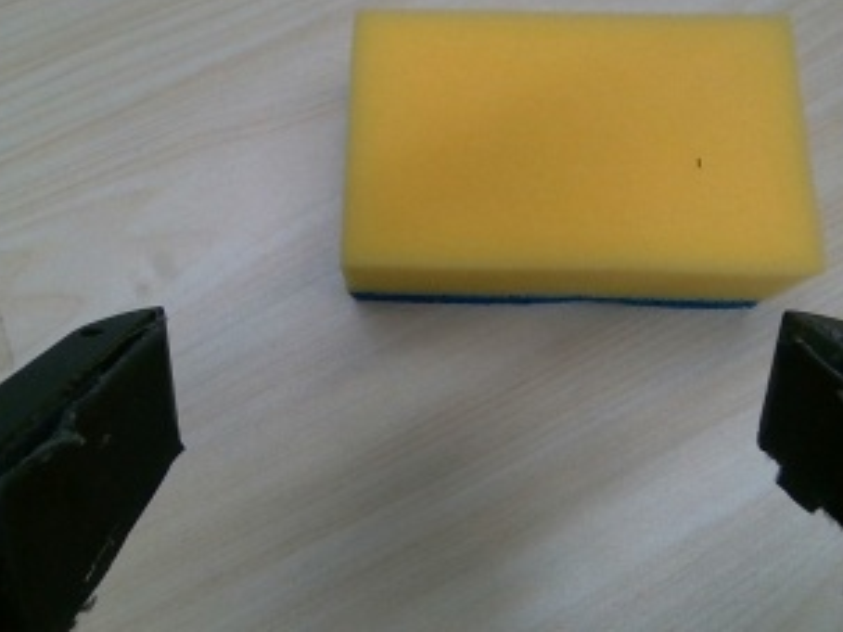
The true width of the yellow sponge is 7.1 cm.
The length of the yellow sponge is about 10.7 cm.
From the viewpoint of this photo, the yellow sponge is 14.1 cm away.
